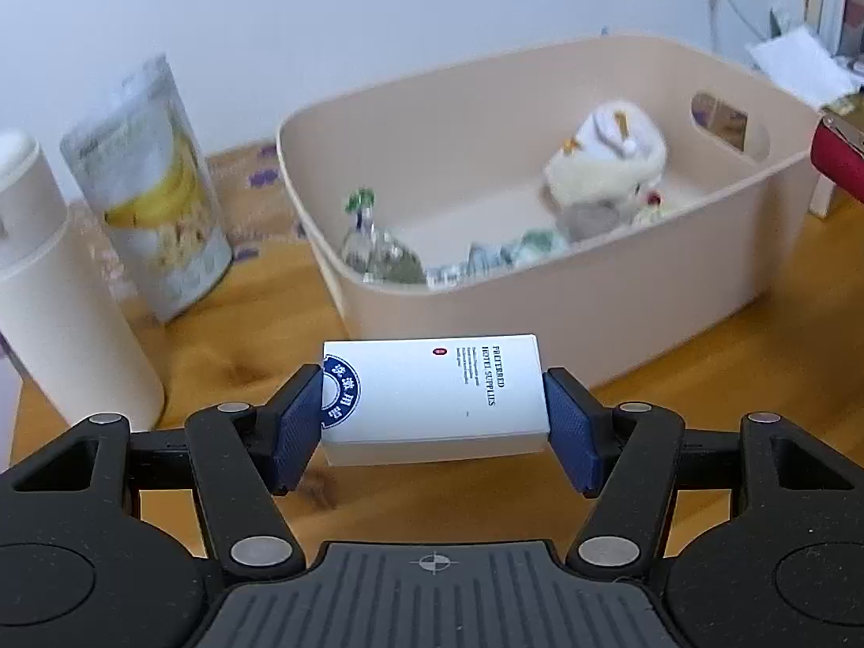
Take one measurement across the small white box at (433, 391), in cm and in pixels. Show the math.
True span ~ 3.2 cm
Edges: (432, 339), (435, 461)
Span in pixels = sqrt((435 - 432)**2 + (461 - 339)**2) = 122 px
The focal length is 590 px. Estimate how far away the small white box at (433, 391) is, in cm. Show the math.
Distance = focal length * true span / span in pixels = 590 * 3.2 / 122 = 15.5 cm
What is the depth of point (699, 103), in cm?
39.9
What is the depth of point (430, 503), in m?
0.263
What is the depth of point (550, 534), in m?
0.242
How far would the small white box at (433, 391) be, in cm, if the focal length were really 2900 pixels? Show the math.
Distance = focal length * true span / span in pixels = 2900 * 3.2 / 122 = 76.1 cm
